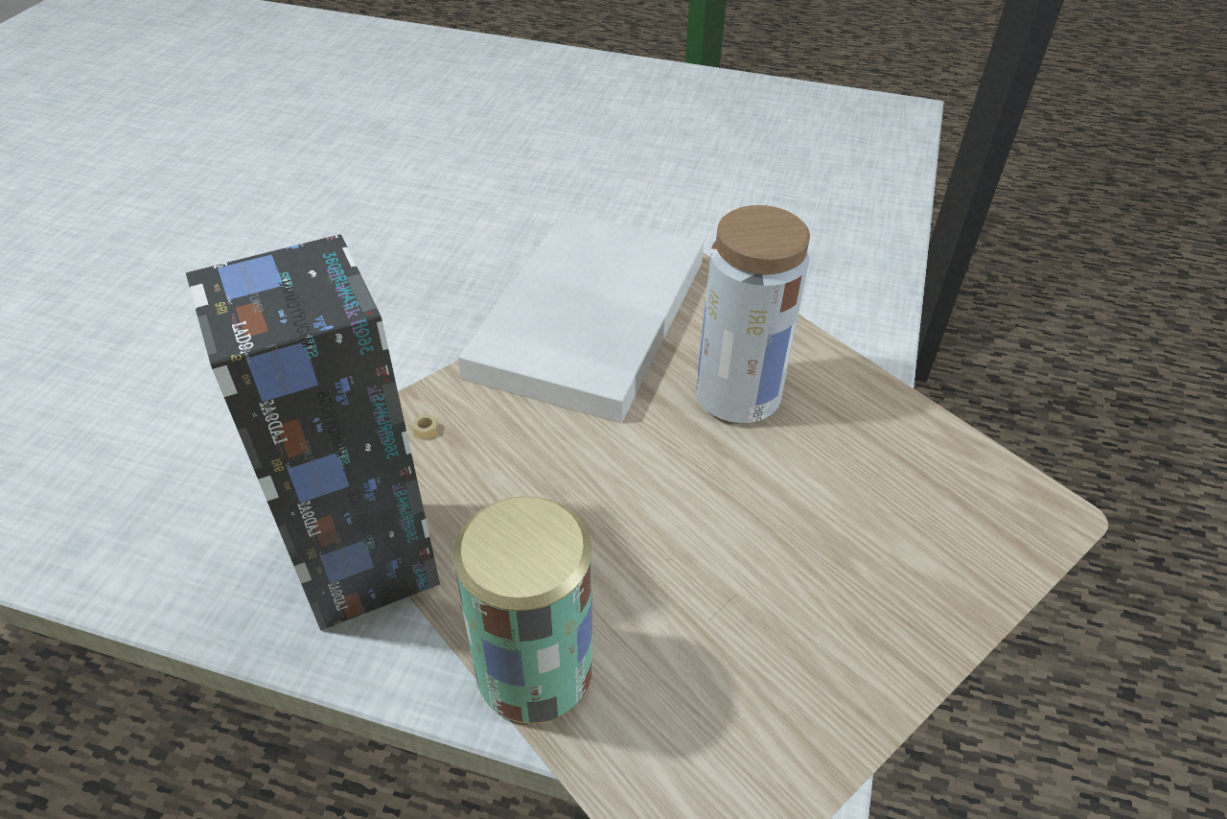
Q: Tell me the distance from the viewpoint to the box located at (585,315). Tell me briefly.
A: About 70.5 centimeters from the camera.
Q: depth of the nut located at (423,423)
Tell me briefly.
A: Roughly 65.0 centimeters from the viewpoint.
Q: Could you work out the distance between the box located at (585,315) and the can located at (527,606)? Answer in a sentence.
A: I'd say 33.4 centimeters.
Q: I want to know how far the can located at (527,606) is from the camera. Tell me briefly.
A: Depth: 41.3 centimeters.
